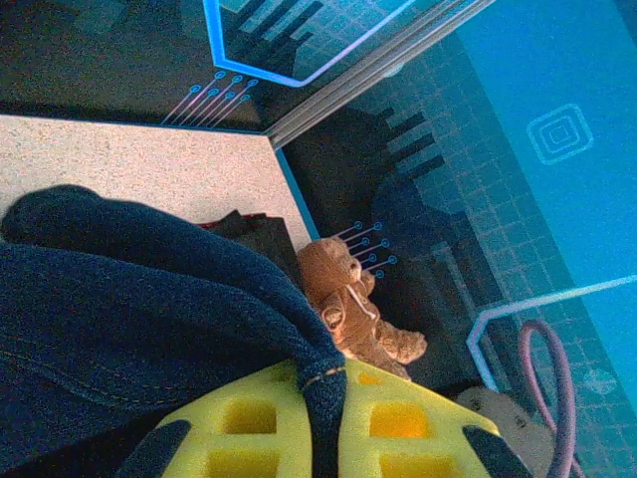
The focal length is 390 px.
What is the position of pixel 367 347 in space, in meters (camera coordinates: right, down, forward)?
(0.087, 0.191, 0.682)

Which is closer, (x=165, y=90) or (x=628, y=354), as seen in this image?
(x=165, y=90)

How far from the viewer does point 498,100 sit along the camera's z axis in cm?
63.1

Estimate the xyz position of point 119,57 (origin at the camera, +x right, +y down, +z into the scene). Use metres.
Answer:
(-0.228, -0.208, 0.441)

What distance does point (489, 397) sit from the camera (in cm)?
22.9

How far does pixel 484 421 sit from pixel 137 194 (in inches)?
21.70

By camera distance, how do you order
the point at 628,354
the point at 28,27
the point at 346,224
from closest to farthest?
the point at 28,27 < the point at 628,354 < the point at 346,224

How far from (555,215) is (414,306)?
300 mm

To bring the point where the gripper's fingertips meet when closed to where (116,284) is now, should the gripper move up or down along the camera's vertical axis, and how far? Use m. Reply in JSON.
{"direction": "up", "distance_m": 0.023}

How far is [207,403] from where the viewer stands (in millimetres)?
68

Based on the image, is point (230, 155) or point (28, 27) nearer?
point (28, 27)

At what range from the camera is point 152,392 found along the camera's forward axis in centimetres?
9.3

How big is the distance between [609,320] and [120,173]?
762 mm

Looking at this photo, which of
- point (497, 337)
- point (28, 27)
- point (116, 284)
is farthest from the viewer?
point (497, 337)

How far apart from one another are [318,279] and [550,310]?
396mm

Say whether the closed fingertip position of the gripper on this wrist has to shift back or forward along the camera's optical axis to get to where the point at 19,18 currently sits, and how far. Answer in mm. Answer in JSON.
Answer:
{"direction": "forward", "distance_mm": 251}

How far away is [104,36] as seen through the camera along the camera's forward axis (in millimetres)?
404

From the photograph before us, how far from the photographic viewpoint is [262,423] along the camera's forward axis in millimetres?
70

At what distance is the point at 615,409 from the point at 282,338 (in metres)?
0.779

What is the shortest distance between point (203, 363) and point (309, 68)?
647mm

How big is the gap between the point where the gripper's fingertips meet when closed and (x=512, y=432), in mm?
179

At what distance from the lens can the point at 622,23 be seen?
534 millimetres

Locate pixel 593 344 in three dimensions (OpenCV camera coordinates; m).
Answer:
(0.447, 0.171, 0.622)

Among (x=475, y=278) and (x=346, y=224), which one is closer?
(x=475, y=278)

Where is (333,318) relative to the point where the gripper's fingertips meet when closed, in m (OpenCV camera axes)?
(0.024, 0.096, 0.540)

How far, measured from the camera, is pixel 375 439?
0.058 metres

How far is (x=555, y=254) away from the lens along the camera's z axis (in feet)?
2.058
